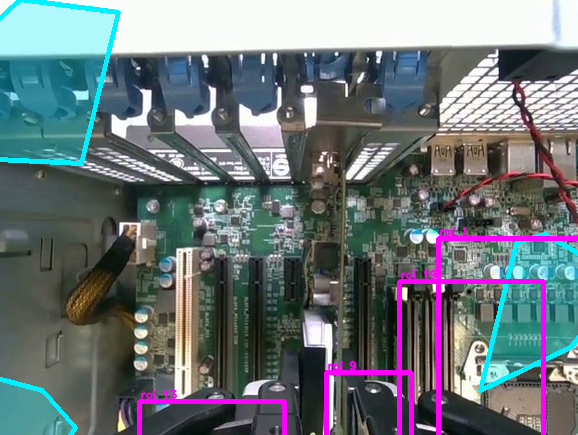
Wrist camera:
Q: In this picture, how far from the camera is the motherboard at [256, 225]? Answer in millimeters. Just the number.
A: 221
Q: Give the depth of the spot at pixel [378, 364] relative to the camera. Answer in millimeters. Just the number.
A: 214
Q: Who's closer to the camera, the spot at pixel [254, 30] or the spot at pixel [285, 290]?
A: spot at pixel [254, 30]
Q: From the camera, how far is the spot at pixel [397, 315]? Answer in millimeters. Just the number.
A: 199
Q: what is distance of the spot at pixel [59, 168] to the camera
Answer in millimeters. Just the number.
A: 156
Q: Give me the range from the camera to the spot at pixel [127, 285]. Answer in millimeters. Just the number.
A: 216
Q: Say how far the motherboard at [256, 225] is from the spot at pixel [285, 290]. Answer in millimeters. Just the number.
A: 42
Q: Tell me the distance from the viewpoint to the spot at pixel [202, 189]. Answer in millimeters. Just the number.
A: 223
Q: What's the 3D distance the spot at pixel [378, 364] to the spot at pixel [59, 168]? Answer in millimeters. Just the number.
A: 194
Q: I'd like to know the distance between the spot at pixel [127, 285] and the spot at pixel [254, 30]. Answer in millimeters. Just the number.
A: 187
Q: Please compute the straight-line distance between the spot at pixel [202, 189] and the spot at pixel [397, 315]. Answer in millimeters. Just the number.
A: 134
